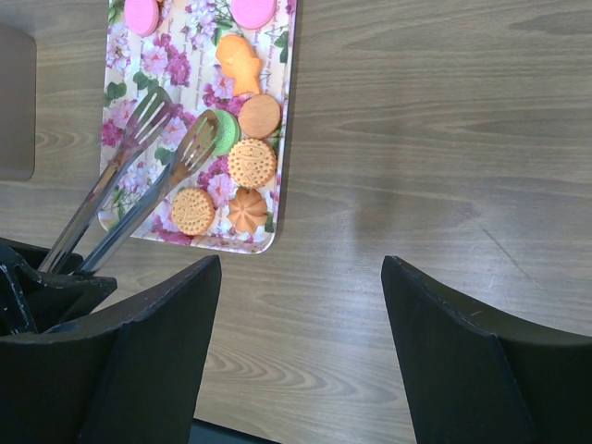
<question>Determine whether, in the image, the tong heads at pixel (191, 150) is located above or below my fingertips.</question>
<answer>above</answer>
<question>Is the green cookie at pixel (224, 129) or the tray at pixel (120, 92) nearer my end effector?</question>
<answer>the green cookie</answer>
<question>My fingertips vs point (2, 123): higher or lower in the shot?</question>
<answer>lower</answer>
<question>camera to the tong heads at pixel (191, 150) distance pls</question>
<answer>32.8 cm</answer>
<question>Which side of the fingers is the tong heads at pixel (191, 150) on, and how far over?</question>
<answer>9.7 cm to the left</answer>
